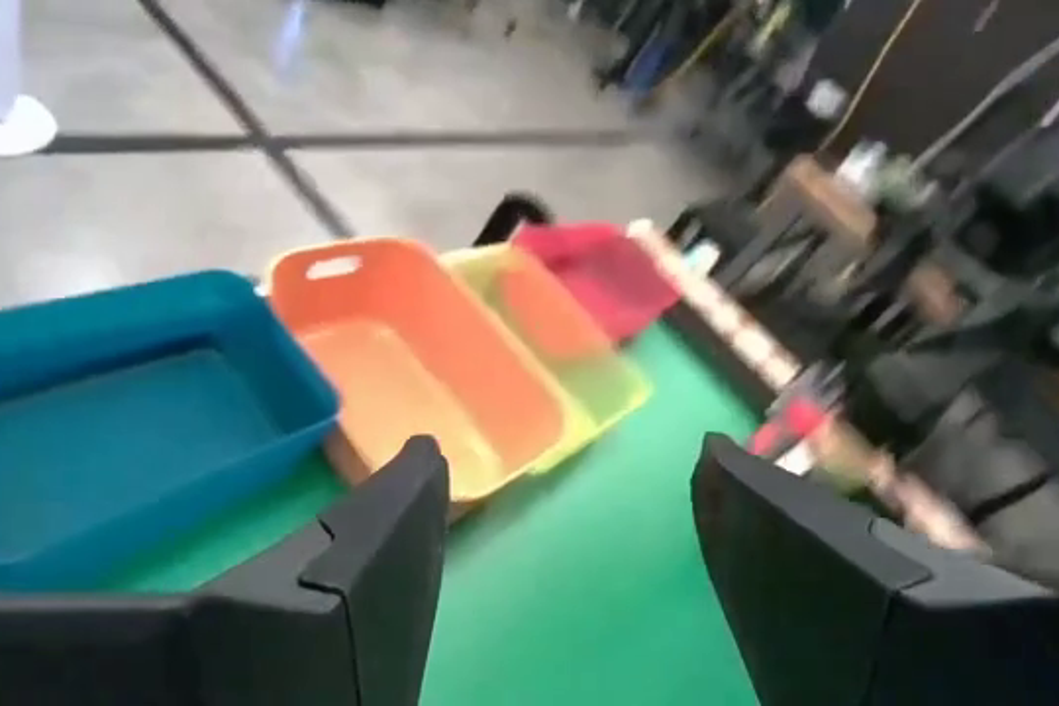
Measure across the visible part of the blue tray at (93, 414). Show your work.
Actual size ≈ 14.0 cm
Edges: (80, 297), (130, 557)
Apparent size = √((130 − 80)² + (557 − 297)²) = 265 px
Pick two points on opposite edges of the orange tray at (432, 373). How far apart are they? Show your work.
Actual size ≈ 22.2 cm
Edges: (286, 255), (503, 485)
Apparent size = √((503 − 286)² + (485 − 255)²) = 316 px
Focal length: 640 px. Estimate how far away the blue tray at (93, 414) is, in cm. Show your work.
Distance = focal length × actual size ÷ apparent size = 640 × 14.0 ÷ 265 = 33.8 cm
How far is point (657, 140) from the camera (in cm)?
431.5
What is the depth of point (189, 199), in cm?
177.5
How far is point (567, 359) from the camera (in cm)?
58.6
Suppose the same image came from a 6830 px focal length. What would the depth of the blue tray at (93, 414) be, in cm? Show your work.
Distance = focal length × actual size ÷ apparent size = 6830 × 14.0 ÷ 265 = 360.8 cm
